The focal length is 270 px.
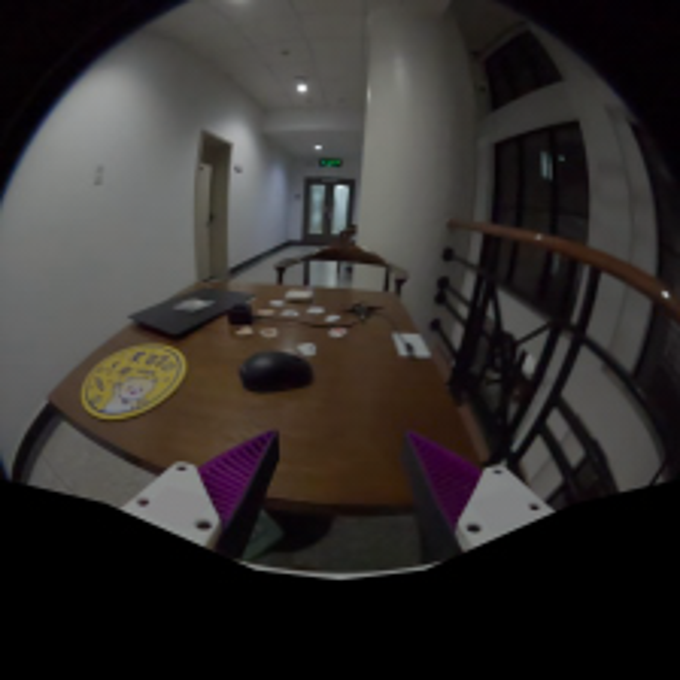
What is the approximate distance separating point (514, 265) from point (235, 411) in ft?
10.746

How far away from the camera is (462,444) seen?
0.932 feet

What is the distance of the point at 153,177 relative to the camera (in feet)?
5.112

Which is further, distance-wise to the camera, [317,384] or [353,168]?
[353,168]

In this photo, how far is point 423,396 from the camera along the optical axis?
0.375 metres

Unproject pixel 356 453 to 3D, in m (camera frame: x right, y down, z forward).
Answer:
(0.018, 0.126, 0.273)

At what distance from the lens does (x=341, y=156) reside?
5.513 metres

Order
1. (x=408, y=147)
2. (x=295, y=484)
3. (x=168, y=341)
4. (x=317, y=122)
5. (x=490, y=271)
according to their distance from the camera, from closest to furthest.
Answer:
1. (x=295, y=484)
2. (x=168, y=341)
3. (x=490, y=271)
4. (x=408, y=147)
5. (x=317, y=122)

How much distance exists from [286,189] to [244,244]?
2.736 meters

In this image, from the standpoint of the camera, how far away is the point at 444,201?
137.5 centimetres

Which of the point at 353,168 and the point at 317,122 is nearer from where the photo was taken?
the point at 317,122

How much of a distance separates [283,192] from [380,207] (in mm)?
5077

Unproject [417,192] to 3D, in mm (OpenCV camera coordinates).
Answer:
(463, -881, 1380)

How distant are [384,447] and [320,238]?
22.887ft

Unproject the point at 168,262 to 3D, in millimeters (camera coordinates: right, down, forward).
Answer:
(-1730, -769, 2179)

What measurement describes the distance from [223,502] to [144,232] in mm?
2543

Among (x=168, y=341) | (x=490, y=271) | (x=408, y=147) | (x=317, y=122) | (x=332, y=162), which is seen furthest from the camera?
(x=332, y=162)

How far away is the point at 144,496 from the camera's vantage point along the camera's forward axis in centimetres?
6.5

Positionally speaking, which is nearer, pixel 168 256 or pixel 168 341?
pixel 168 341

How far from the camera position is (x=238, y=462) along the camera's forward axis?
4.42 inches

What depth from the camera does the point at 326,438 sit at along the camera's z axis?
29.1 centimetres

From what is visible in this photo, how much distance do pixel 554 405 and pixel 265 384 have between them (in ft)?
2.518

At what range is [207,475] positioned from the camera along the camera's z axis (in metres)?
0.097
